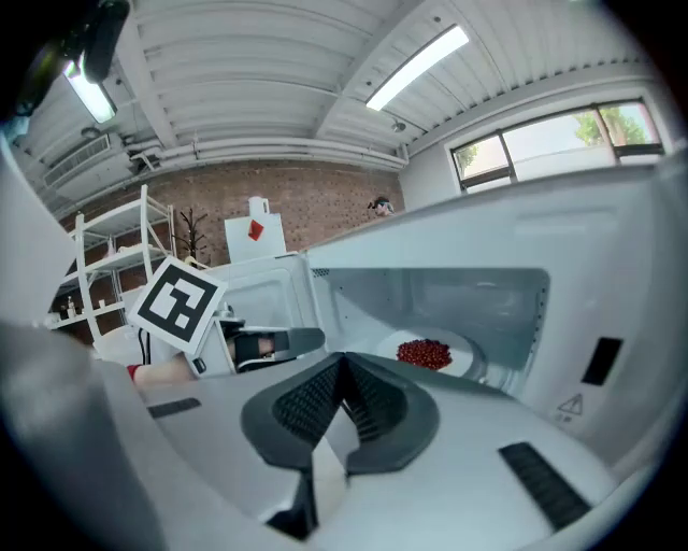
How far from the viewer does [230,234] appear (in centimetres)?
119.6

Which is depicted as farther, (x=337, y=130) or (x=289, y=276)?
(x=337, y=130)

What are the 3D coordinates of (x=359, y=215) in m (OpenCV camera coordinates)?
(0.240, -0.908, 2.466)

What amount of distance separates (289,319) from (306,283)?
66mm

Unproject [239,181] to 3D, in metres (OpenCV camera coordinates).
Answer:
(-1.330, -1.165, 1.678)

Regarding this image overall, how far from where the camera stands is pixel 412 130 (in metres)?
1.966

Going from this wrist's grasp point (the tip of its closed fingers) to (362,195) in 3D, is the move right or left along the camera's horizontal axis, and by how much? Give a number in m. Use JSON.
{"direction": "right", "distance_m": 0.308}

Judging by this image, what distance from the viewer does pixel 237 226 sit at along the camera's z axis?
121.9cm

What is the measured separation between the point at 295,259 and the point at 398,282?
249 mm

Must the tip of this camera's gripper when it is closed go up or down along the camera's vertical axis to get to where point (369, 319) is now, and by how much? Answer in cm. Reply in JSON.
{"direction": "down", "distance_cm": 4.4}

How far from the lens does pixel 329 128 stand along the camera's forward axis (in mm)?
1820

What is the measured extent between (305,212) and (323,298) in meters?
2.082

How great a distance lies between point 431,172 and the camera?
7.479 ft

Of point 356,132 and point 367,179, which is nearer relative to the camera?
point 356,132

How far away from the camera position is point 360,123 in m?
1.784

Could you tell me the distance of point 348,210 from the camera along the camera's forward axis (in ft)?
7.824

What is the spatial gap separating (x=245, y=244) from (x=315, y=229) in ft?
3.527

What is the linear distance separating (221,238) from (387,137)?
2859 millimetres

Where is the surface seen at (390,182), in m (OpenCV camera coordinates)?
(0.874, -1.715, 2.763)

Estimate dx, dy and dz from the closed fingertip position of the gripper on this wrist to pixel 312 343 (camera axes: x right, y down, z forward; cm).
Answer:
(-3.1, 3.1, 7.5)

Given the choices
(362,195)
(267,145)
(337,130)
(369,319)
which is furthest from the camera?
(362,195)

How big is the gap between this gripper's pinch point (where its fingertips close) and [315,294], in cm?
16.4

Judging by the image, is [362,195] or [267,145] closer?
[267,145]

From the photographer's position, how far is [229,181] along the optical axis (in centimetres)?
162.3

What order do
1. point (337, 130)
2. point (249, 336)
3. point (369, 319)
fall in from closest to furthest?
point (249, 336) → point (369, 319) → point (337, 130)

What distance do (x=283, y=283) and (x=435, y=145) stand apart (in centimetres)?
319.9

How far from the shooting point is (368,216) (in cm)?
253.5
